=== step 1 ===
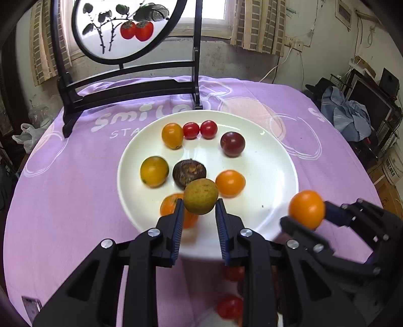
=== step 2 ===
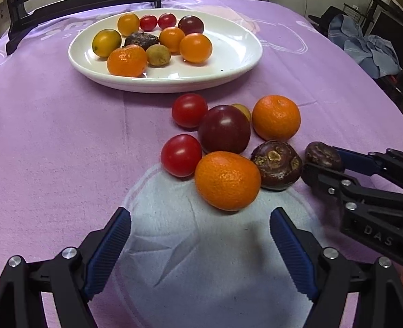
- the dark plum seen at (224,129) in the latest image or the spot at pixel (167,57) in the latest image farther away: spot at pixel (167,57) in the latest image
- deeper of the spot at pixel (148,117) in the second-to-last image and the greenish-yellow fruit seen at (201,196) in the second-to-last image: spot at pixel (148,117) in the second-to-last image
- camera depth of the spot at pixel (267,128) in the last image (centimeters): 17
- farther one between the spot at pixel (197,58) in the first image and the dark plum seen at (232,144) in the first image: spot at pixel (197,58) in the first image
